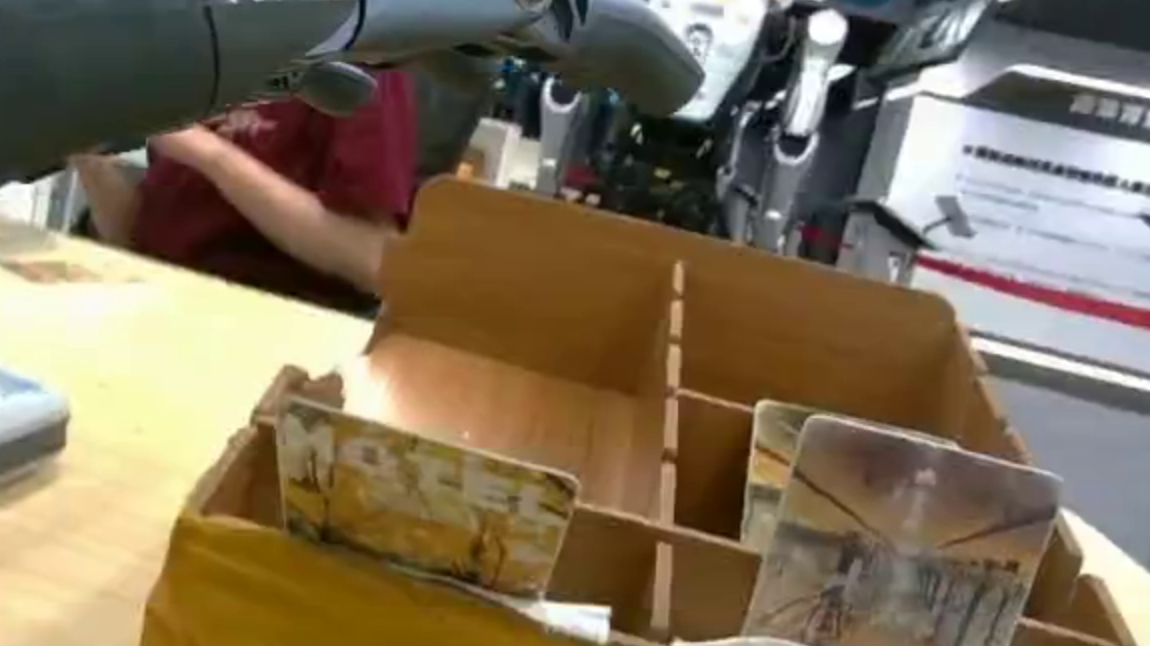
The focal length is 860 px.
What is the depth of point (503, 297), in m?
0.31
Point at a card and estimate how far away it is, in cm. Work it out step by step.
Pixel: (917, 523)
Edges: (778, 518), (1028, 590)
Apparent size = √((1028 − 778)² + (590 − 518)²) = 260 px
Physical size ≈ 5.2 cm
Depth = focal length × physical size / apparent size = 860 × 5.2 / 260 = 17.2 cm
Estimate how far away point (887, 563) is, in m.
0.18
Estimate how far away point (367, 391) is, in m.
0.28
